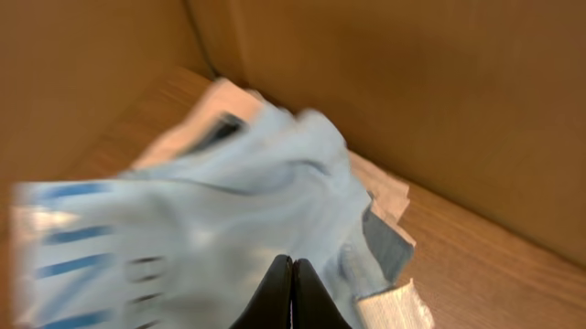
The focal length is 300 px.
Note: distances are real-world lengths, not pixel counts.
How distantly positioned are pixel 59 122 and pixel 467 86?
1.262ft

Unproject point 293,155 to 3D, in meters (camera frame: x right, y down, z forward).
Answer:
(0.000, -0.006, 0.184)

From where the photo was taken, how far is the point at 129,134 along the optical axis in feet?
1.185

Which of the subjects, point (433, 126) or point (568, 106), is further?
point (433, 126)

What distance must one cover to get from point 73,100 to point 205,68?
0.167m

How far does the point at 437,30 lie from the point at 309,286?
19.6 centimetres

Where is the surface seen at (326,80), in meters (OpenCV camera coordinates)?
(0.033, -0.085, 0.300)

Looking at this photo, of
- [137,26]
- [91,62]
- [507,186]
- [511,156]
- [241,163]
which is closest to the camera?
[241,163]

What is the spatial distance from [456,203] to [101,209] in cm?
34.8

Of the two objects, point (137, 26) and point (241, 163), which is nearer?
point (241, 163)

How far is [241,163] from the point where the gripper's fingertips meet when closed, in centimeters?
10.1

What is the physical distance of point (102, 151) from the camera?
0.352 m

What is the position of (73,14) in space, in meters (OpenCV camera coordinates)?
(-0.203, -0.140, 0.272)

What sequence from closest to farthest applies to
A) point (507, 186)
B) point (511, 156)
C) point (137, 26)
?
1. point (511, 156)
2. point (507, 186)
3. point (137, 26)

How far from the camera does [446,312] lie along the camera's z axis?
0.978ft

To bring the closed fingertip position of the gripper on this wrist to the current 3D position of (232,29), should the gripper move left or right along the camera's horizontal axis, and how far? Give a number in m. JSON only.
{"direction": "left", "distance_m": 0.066}

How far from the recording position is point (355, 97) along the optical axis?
0.965 ft

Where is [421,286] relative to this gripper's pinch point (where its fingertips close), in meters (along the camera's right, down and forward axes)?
(0.134, 0.093, 0.213)

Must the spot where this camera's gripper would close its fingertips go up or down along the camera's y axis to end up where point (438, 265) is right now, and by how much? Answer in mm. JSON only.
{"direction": "down", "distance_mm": 74}

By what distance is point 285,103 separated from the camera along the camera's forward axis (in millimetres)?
376

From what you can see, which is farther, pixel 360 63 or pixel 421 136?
pixel 421 136

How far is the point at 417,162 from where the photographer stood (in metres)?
0.323

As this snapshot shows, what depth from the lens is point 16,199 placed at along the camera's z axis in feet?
1.019

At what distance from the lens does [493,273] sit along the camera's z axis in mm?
315

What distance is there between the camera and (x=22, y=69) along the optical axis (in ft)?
0.850

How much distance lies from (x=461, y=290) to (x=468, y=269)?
0.079 feet

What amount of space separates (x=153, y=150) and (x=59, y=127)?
99 mm
